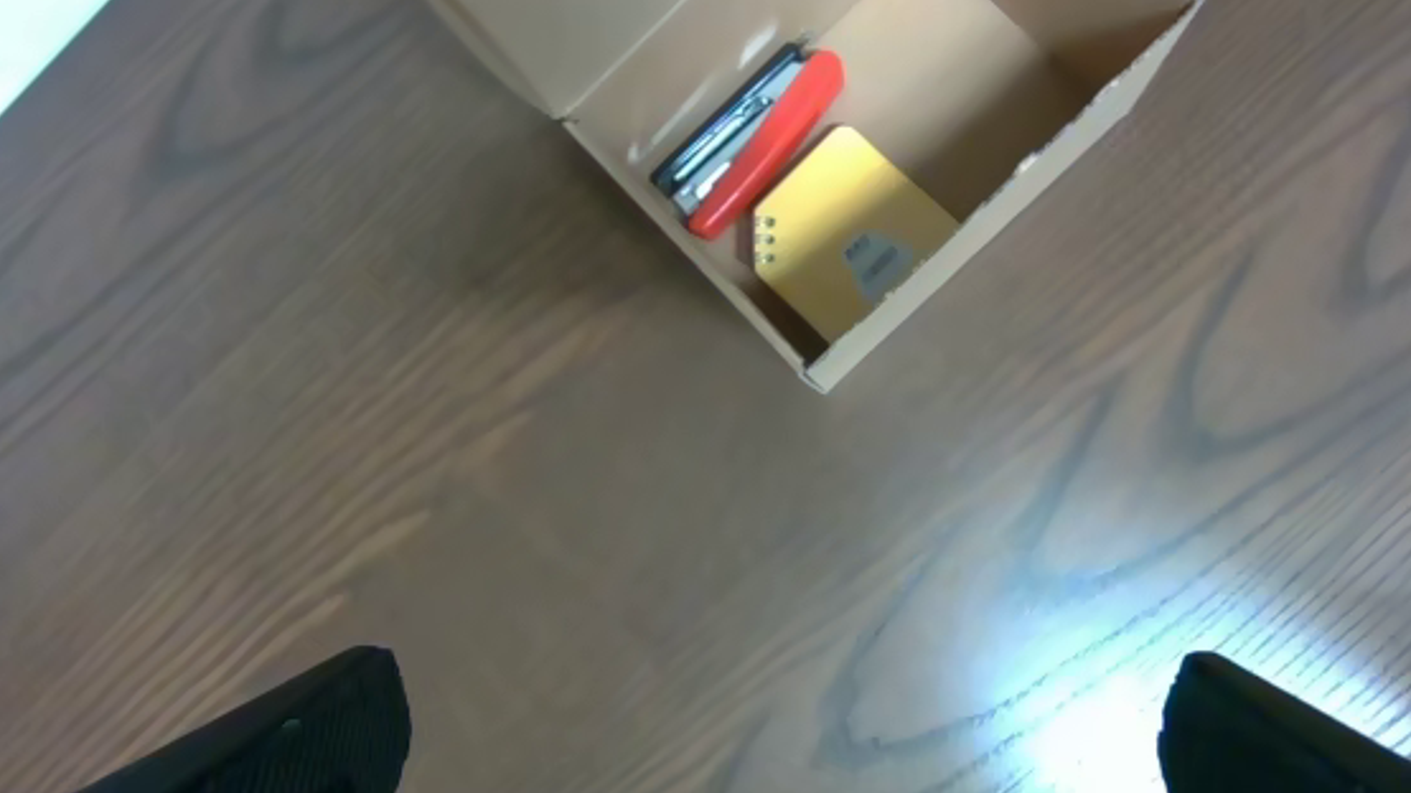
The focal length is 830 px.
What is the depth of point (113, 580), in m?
0.439
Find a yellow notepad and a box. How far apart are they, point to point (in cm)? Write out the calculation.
Yellow notepad: at (852, 224), depth ≈ 37.9 cm
Box: at (1005, 41), depth ≈ 38.8 cm
Gap across the image ≈ 11.5 cm
Depth gap = 38.8 - 37.9 = 0.9 cm
Distance = sqrt(gap across the image^2 + depth gap^2) = sqrt(11.5^2 + 0.9^2) = 11.5 cm
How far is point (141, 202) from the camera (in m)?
0.452
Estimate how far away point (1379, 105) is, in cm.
36.3
